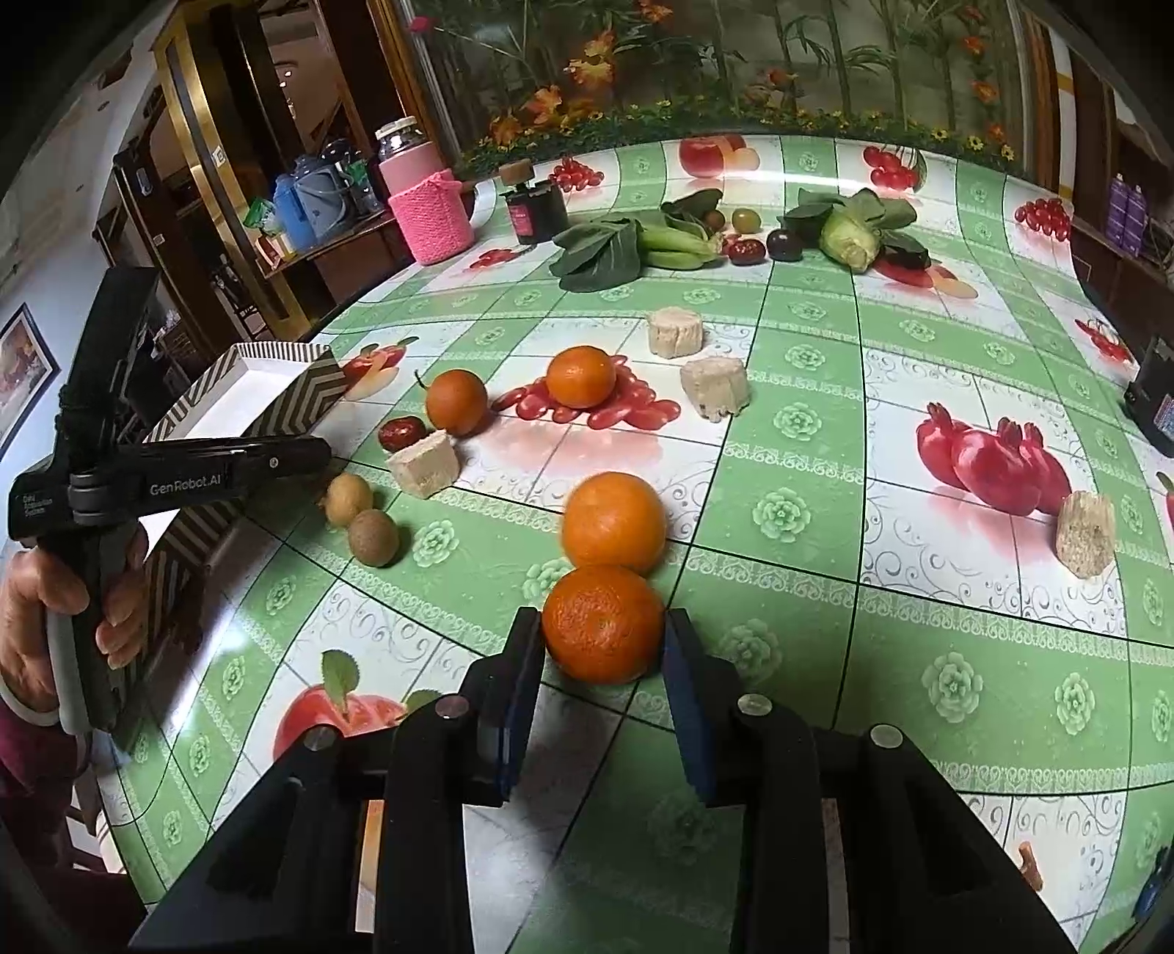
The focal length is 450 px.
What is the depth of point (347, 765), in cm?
6.3
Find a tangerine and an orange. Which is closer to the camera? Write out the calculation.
Tangerine: pixel (580, 376), depth ≈ 19.1 cm
Orange: pixel (601, 614), depth ≈ 10.9 cm
Comparison: 10.9 < 19.1
Closer to the camera: orange
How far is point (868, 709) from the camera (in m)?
0.103
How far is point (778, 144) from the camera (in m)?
0.337
